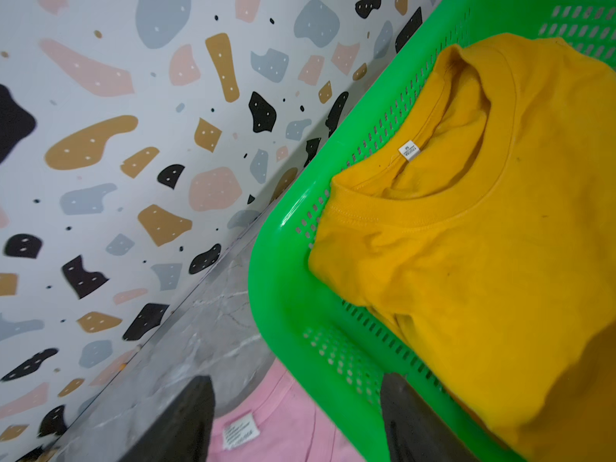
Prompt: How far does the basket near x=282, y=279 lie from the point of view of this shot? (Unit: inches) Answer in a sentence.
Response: From the lens, the basket near x=282, y=279 is about 8 inches away.

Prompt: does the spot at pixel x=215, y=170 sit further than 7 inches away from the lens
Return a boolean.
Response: True

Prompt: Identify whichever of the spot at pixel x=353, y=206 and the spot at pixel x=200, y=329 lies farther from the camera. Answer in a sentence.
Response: Between the spot at pixel x=200, y=329 and the spot at pixel x=353, y=206, the one that lies farther from the camera is the spot at pixel x=200, y=329.

